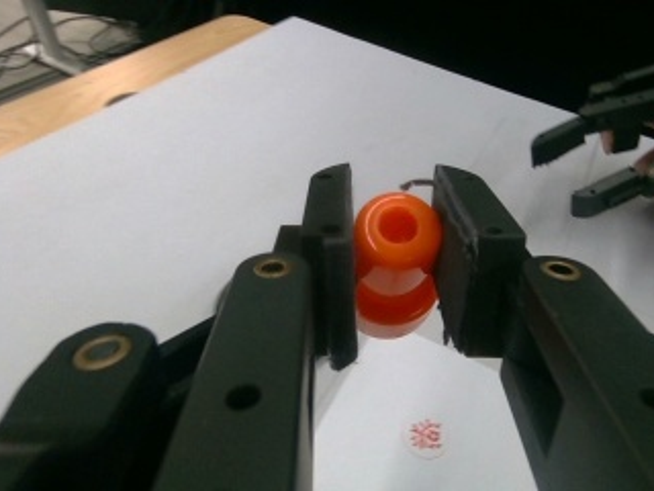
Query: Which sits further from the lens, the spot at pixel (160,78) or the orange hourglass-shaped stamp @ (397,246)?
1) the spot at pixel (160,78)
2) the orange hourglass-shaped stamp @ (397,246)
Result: 1)
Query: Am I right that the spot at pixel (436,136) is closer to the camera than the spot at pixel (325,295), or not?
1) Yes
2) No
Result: 2)
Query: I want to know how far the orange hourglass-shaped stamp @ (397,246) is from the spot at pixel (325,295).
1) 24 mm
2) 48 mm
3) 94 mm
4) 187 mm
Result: 1)
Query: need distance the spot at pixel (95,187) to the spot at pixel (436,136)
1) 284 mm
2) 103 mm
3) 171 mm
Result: 1)
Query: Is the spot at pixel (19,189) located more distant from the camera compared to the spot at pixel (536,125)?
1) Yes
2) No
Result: 2)
